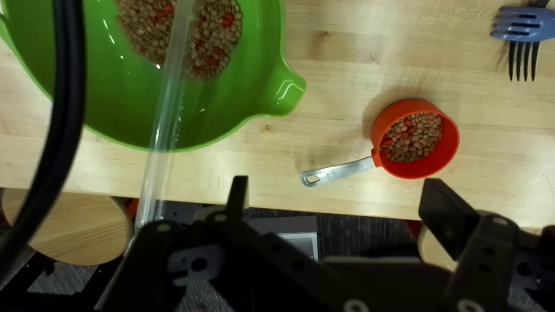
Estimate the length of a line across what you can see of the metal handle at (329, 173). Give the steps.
True size ≈ 7.5 cm
Edges: (301, 180), (374, 164)
Size in pixels = sqrt((374 - 301)^2 + (180 - 164)^2) = 75 px
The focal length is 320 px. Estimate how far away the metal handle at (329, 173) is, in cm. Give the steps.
Depth = focal length * true size / size in pixels = 320 * 7.5 / 75 = 32.0 cm
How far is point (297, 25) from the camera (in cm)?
28.0
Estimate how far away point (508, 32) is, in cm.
26.8
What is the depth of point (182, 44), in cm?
24.8
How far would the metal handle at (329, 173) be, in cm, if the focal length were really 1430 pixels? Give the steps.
Depth = focal length * true size / size in pixels = 1430 * 7.5 / 75 = 143.0 cm
